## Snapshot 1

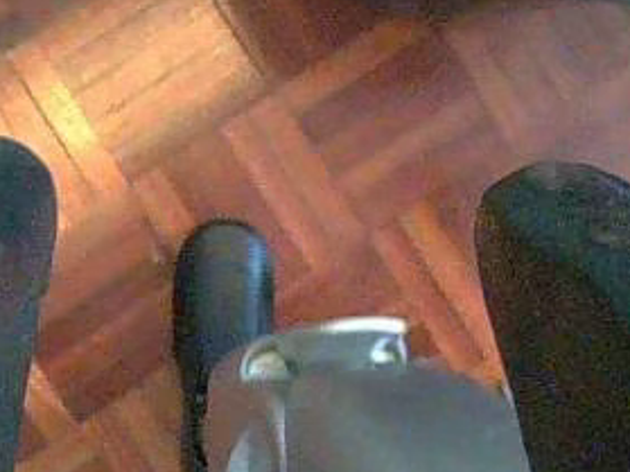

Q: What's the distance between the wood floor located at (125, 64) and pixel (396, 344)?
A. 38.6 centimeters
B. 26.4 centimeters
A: A.
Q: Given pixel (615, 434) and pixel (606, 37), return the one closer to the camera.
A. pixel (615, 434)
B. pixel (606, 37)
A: A.
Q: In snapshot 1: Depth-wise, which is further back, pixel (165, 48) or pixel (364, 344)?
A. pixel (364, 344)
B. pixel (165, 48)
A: B.
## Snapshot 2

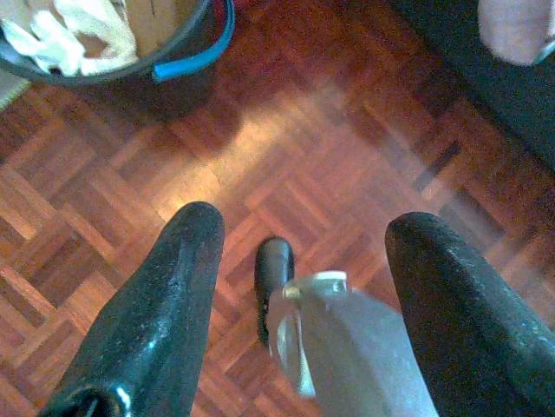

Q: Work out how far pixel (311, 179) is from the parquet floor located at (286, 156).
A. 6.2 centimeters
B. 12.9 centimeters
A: A.
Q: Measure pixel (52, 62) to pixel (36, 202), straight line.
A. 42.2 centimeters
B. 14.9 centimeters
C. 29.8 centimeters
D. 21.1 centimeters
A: C.
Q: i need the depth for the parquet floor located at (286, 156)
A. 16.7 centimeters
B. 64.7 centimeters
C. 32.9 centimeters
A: B.
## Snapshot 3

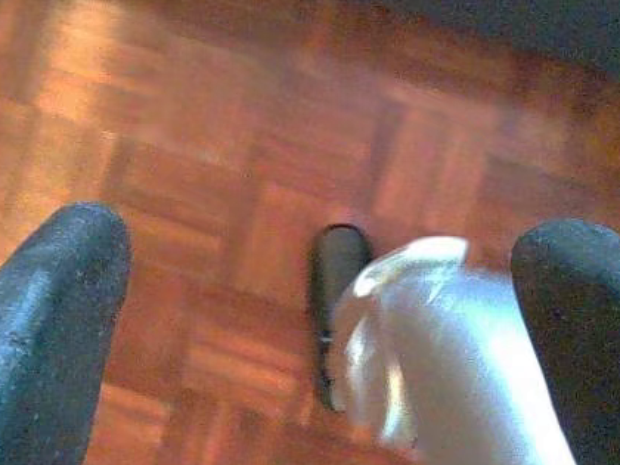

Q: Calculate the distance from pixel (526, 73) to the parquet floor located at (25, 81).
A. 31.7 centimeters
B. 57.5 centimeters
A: B.
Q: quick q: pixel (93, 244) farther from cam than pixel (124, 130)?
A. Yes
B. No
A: B.
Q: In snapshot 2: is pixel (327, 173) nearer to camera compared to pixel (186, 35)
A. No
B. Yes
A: A.
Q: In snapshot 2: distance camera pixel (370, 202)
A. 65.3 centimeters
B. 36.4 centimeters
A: A.
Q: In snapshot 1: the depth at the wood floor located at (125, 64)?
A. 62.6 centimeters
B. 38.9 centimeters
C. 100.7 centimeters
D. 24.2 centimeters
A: A.
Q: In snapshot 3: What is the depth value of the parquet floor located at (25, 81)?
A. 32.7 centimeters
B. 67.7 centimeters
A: B.
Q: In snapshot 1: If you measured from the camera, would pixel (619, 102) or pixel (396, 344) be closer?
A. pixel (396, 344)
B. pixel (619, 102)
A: A.
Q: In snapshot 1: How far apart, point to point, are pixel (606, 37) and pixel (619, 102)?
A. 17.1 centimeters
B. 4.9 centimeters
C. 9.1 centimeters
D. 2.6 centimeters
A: B.
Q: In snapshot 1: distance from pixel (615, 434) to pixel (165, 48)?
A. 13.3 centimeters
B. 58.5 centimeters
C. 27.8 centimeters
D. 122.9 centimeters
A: B.
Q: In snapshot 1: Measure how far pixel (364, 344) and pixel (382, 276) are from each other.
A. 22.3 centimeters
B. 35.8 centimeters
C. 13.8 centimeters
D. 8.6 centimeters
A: B.
